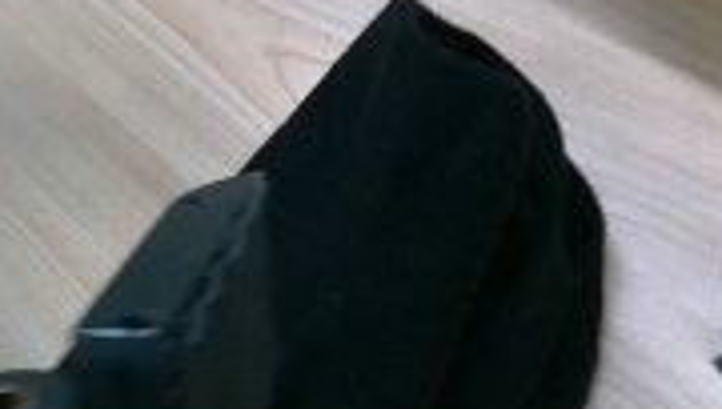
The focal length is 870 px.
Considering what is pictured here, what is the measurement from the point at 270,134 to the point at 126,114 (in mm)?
46

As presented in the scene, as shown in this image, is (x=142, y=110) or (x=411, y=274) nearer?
(x=411, y=274)

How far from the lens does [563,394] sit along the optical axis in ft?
0.532

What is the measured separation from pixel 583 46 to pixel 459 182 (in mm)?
51

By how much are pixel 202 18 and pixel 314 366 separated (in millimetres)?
116

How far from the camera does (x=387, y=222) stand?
17.5 cm

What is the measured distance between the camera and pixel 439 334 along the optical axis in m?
0.164

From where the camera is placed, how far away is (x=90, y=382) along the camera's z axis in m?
0.069

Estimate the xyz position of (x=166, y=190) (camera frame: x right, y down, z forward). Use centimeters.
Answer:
(-4.8, -0.4, 22.1)

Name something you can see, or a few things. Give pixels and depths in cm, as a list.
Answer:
- cloth (423, 262): 16.8 cm

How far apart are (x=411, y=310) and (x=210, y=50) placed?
0.348 ft

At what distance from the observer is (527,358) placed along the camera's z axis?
0.538 feet

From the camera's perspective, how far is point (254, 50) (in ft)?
0.758

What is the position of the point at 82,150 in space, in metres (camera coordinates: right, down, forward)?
(-0.074, -0.015, 0.238)

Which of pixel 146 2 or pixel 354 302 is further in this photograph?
pixel 146 2

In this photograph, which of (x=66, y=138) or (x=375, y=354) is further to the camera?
(x=66, y=138)

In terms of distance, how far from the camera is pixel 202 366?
0.238ft

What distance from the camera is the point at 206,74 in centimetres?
23.3
